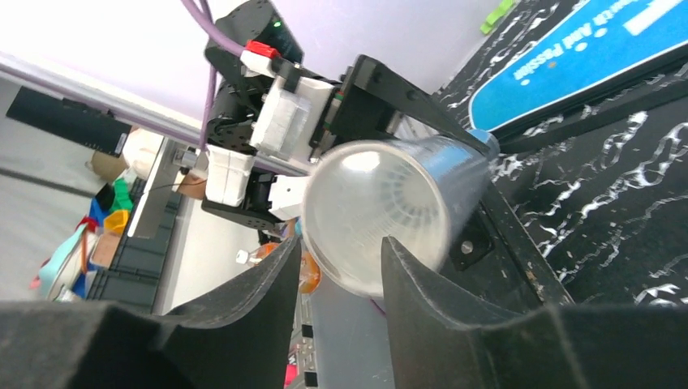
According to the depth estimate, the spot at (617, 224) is 37.0 centimetres from the camera.
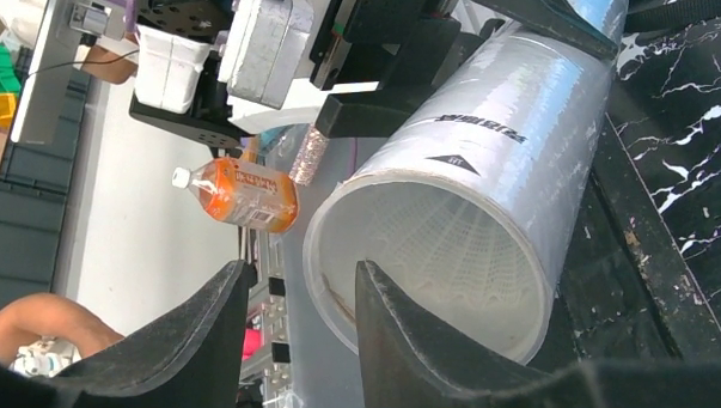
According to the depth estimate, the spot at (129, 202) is 234.6 centimetres from the camera.
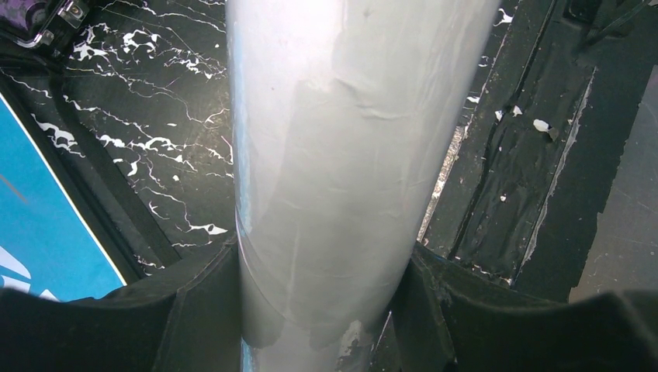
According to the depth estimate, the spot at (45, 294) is 32.4 centimetres from the camera.
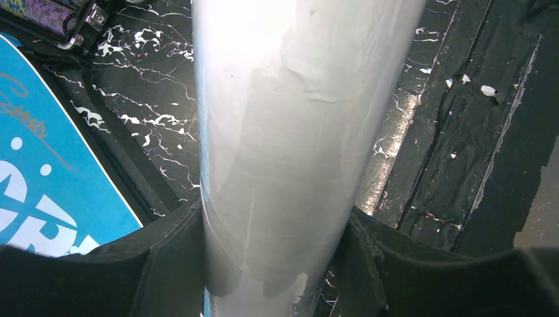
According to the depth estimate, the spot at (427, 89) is 35.2 centimetres from the camera.
